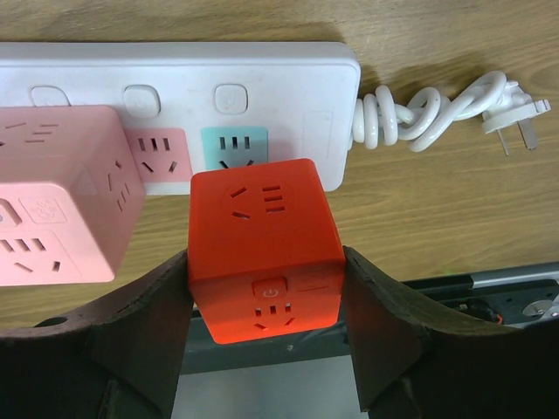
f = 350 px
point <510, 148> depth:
23.3 centimeters
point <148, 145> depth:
18.0 centimeters
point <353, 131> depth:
18.7 centimeters
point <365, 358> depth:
10.4 centimeters
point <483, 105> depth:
18.3 centimeters
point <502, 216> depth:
27.9 centimeters
